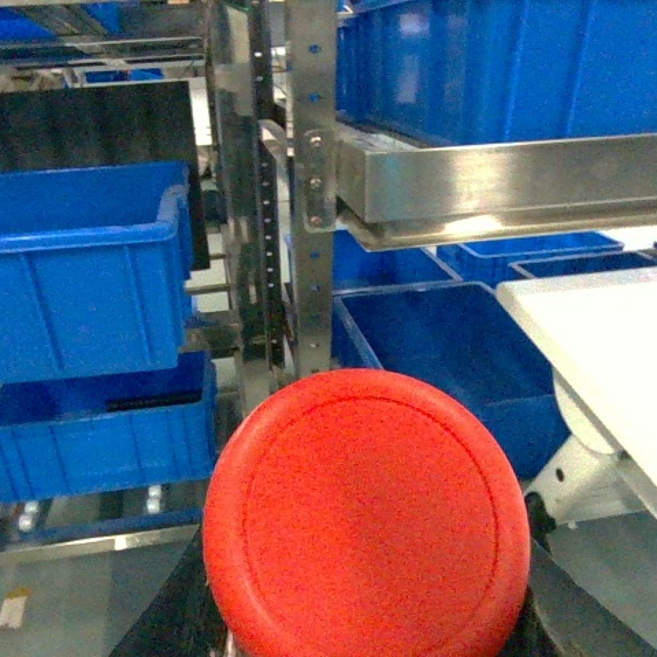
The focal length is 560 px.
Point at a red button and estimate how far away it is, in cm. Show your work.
Location: (367, 513)
Opposite edges: (204, 512), (526, 512)
Size in the image = 526 - 204 = 322 px
Real size: about 4.0 cm
Depth = focal length * real size / size in the image = 560 * 4.0 / 322 = 7.0 cm
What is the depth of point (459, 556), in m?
0.07
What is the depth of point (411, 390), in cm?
7.1
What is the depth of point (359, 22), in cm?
87.0
